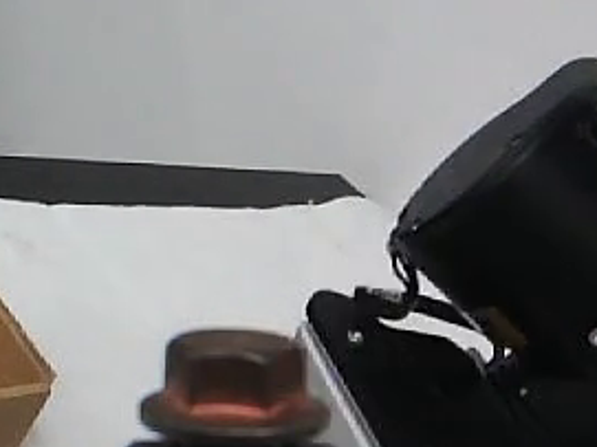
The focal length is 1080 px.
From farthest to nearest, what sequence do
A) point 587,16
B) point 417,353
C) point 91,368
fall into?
point 587,16 > point 91,368 > point 417,353

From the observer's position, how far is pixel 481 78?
891 millimetres

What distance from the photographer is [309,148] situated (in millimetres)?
1015

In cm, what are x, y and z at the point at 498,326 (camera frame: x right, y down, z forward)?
(5.6, 2.9, 31.0)

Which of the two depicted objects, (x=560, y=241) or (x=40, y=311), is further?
(x=40, y=311)

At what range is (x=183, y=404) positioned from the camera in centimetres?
10.9

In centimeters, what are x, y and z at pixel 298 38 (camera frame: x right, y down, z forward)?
(0.0, -17.3, 101.5)

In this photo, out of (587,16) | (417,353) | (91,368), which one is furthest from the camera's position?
(587,16)

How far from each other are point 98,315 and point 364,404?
35.5cm

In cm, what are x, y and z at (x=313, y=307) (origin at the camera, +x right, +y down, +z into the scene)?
(0.4, 2.2, 28.5)

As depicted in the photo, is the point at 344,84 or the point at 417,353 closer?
the point at 417,353

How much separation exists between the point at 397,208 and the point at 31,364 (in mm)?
529

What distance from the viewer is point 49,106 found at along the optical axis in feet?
4.152

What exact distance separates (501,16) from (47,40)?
1.964 ft

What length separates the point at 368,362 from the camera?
0.913 ft

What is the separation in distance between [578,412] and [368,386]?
0.226ft

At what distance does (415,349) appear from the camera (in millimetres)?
295

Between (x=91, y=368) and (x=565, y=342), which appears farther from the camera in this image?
(x=91, y=368)

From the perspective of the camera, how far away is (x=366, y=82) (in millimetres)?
966

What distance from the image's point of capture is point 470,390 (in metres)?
0.302

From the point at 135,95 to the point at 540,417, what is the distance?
914 mm

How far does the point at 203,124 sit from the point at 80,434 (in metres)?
0.632

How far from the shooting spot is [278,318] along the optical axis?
69.6cm
